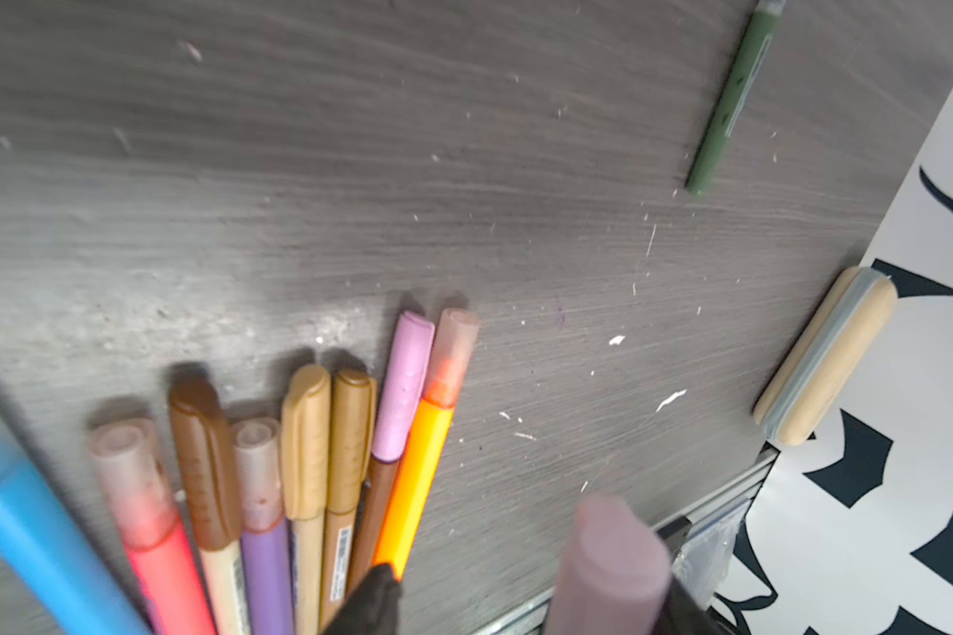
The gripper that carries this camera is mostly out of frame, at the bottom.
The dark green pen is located 24.1 cm from the end effector's fingertips.
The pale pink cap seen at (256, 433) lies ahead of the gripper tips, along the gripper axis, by 6.4 cm.
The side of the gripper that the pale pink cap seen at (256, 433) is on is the left.
